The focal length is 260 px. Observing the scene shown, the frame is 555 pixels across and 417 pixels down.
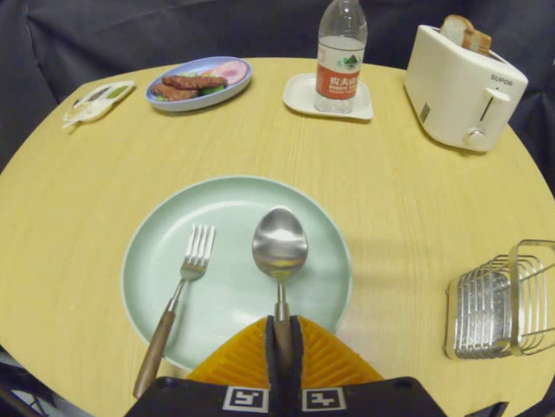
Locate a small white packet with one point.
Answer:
(96,102)

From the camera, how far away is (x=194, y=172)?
0.309m

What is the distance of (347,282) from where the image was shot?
196 millimetres

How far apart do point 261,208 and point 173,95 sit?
293 millimetres

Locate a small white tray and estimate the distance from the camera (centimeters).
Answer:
(302, 97), 39.3 centimeters

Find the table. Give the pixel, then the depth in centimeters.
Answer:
[72, 177], 32.4 centimeters

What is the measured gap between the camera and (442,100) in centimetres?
26.2

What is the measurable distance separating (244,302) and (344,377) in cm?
14.7

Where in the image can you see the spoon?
[279, 248]

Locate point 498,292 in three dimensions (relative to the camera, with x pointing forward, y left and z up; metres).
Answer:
(0.146, -0.184, -0.082)

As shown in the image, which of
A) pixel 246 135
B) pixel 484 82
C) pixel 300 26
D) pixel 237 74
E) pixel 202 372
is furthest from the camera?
pixel 300 26

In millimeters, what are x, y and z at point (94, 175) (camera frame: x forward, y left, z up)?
(320, 280, 56)

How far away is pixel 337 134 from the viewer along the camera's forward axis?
0.338 metres

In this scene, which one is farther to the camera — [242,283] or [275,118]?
[275,118]

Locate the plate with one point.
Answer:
[153,264]

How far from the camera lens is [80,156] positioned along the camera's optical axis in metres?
0.353

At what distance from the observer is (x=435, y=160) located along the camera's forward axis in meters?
0.306

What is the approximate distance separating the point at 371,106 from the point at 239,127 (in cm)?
21.0

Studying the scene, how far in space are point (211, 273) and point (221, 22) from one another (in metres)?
0.687

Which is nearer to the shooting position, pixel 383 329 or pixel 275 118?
pixel 383 329

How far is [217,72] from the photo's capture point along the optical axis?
44.7cm

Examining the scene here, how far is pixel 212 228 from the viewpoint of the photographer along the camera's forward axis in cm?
25.2
